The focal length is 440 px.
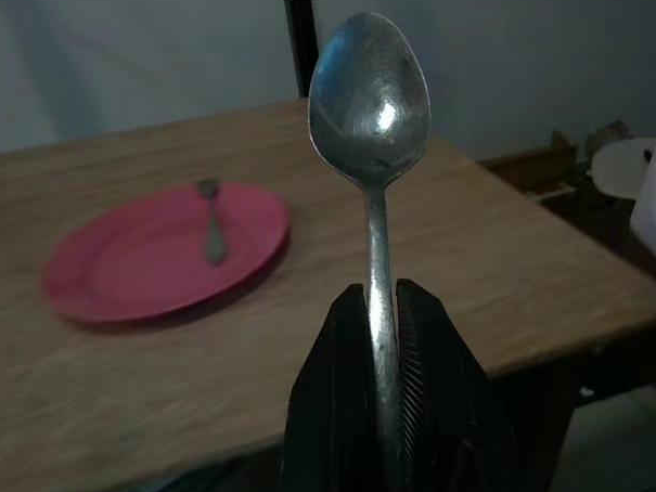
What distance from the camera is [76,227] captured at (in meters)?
0.431

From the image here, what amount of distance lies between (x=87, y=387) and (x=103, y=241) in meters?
0.178

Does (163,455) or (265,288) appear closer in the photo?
(163,455)

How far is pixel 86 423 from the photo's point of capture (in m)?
0.227

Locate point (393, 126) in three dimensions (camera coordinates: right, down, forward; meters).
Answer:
(0.018, -0.034, 0.124)

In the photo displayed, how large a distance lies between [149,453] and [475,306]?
0.195 m

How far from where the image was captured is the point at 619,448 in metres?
0.857

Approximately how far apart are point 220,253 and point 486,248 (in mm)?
200

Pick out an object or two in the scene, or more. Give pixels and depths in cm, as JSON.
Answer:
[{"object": "spoon", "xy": [373, 102], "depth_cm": 12.4}]

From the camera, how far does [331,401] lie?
0.069m

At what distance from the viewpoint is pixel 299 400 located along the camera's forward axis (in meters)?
0.071

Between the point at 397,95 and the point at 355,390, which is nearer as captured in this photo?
the point at 355,390

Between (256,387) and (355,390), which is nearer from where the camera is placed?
(355,390)

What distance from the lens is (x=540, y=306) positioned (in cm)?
26.1

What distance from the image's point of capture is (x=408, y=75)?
12.6cm

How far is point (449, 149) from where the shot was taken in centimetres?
48.2

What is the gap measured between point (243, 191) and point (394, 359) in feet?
1.162

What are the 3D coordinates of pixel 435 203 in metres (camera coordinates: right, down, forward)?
(0.094, -0.038, 0.384)
